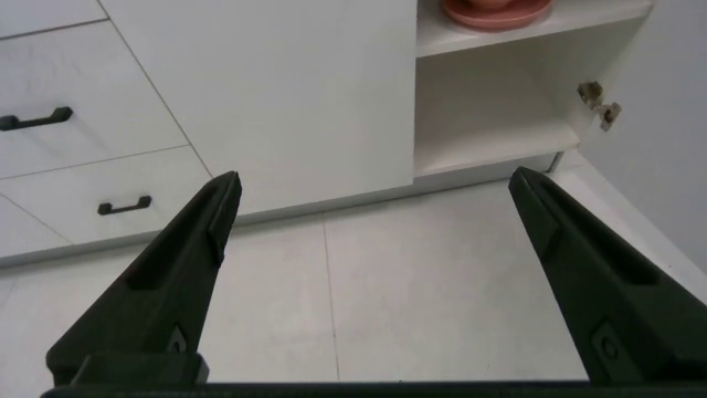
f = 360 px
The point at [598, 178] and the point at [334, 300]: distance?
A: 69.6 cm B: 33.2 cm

A

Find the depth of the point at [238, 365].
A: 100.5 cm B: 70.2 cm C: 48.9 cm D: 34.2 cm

B

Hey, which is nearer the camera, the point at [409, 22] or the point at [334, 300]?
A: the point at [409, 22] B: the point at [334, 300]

A

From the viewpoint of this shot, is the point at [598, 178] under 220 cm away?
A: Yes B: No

A

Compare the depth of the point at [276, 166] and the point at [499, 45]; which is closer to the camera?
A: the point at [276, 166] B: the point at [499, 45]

A

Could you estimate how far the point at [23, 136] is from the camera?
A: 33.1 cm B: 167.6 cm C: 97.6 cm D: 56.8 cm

D

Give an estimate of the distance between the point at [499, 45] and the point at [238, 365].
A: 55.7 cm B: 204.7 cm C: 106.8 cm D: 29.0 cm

C

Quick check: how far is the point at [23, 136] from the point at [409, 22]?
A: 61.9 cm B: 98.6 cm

A

